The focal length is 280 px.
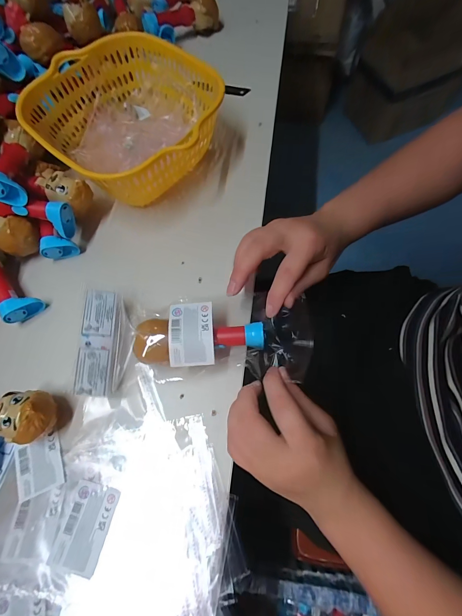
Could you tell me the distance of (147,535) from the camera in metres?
0.233

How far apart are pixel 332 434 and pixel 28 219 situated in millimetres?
374

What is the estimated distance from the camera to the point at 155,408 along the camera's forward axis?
27.3cm

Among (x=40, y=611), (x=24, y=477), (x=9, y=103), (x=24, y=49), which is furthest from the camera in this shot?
(x=24, y=49)

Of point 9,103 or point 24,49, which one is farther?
point 24,49

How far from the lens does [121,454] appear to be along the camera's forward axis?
26.0cm

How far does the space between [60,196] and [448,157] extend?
430mm

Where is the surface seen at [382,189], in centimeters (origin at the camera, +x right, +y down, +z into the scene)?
(17.7, -13.9, 33.4)

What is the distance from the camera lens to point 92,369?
25.9 cm

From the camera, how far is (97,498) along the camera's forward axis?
24.4 centimetres

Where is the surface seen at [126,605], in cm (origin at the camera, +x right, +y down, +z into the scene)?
(-7.8, 22.2, 21.2)

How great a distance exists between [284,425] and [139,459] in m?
0.140

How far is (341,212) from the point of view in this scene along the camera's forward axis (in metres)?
0.316

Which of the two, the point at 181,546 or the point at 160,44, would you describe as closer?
the point at 181,546

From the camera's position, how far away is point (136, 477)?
253 millimetres

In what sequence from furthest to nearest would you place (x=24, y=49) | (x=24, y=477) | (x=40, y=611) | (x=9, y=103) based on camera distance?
(x=24, y=49) > (x=9, y=103) > (x=24, y=477) > (x=40, y=611)

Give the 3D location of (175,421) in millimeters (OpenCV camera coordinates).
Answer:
(-53, 107, 269)

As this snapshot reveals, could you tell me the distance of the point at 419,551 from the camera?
23.5 centimetres

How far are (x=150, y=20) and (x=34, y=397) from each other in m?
0.537

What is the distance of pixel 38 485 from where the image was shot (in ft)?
0.827

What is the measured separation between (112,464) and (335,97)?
61.68 inches

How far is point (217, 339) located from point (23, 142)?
314 mm

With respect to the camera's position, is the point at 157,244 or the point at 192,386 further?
the point at 157,244
